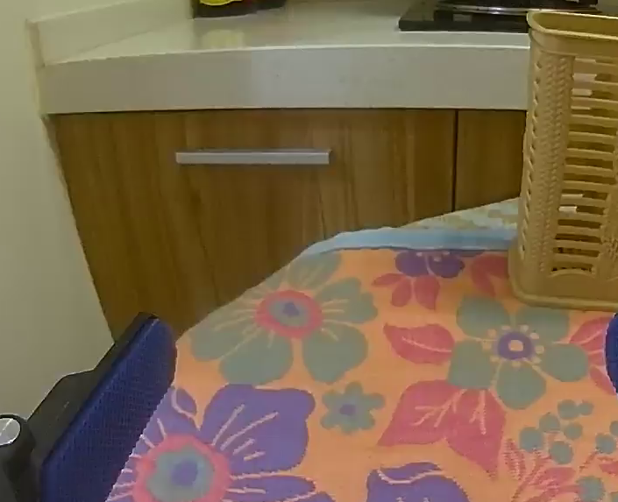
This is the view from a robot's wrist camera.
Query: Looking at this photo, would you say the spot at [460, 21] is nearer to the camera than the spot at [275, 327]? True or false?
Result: False
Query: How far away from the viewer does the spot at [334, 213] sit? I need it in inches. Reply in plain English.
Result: The depth is 18.7 in.
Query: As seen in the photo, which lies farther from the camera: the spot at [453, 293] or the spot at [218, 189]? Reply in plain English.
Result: Looks like the spot at [218, 189].
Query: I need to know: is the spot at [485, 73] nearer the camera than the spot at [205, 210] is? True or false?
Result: True
